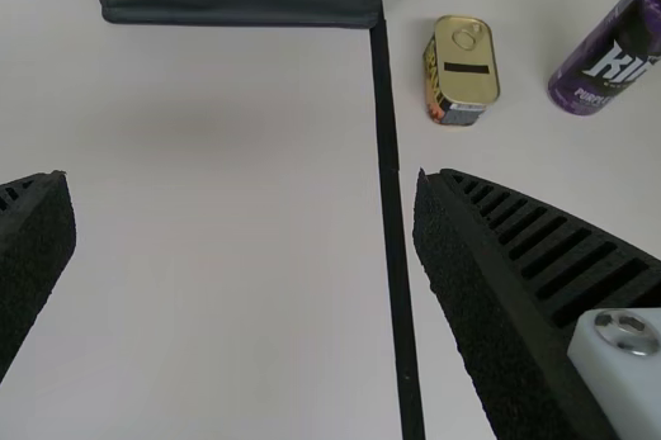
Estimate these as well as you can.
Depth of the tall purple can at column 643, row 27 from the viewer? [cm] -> ~38.9 centimeters
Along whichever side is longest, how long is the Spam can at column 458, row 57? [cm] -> ~11.0 centimeters
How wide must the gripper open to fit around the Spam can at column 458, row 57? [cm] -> ~6.5 centimeters
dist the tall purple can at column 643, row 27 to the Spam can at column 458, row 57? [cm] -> ~14.5 centimeters
